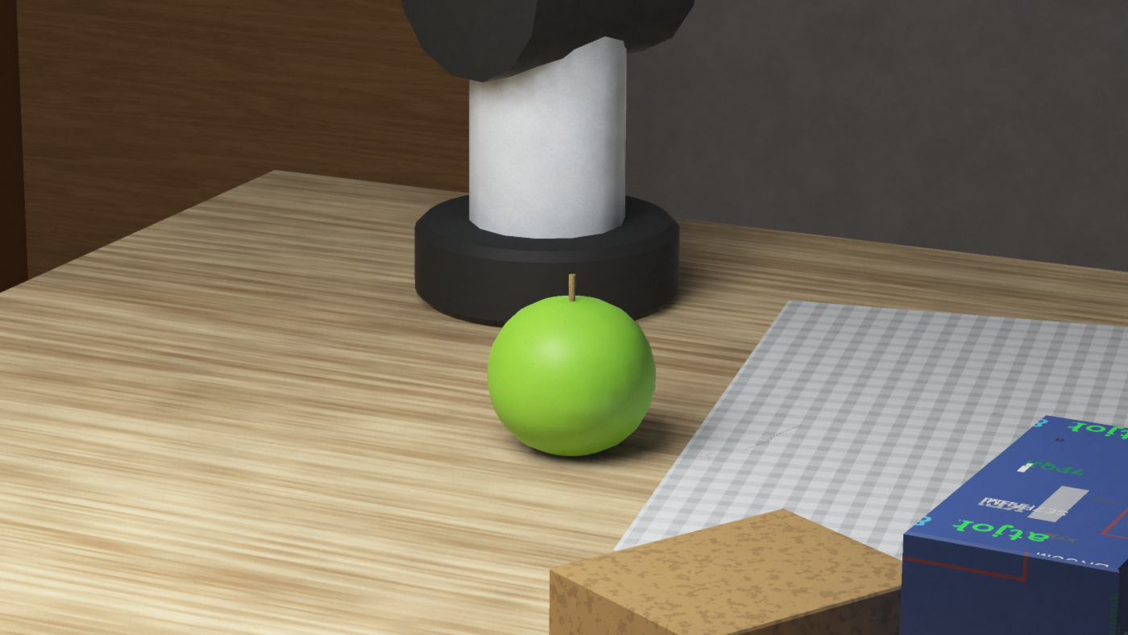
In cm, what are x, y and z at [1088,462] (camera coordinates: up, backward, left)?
(-4.5, -99.2, -16.2)

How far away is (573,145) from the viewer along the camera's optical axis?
4.497 feet

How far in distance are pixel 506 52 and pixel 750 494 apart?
0.258 meters

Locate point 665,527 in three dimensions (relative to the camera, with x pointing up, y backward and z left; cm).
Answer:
(-7.4, -114.1, -3.6)

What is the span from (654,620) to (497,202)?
17.28 inches

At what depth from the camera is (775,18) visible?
3562mm

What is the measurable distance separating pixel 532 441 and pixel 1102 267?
8.182ft

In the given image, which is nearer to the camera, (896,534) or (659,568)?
(659,568)

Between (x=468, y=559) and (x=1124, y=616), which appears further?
(x=468, y=559)

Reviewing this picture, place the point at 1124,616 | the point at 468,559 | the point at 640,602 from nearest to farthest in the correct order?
the point at 1124,616 → the point at 640,602 → the point at 468,559

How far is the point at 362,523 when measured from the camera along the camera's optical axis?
3.751 ft

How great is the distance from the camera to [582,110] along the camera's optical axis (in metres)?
1.369

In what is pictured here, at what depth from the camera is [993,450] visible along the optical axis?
4.017 ft

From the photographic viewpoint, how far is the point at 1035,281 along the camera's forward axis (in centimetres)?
144.9

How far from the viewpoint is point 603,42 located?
4.481 feet

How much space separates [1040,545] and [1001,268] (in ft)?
1.828

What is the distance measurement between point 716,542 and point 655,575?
3.6 cm

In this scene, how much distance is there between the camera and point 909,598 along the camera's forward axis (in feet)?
3.076

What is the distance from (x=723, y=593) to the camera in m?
0.993

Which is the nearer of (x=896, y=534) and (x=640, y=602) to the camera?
(x=640, y=602)

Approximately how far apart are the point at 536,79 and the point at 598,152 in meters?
0.044

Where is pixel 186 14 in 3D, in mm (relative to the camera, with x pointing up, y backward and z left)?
(234, -2484, 292)

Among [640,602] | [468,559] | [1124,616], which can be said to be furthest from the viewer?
[468,559]
